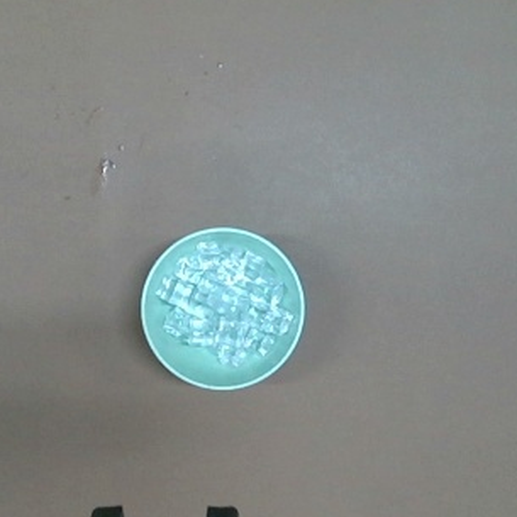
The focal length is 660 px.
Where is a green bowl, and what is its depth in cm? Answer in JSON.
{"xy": [161, 339], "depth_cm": 56.6}
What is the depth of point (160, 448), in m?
0.61
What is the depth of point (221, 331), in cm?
57.2
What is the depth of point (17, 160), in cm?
58.1
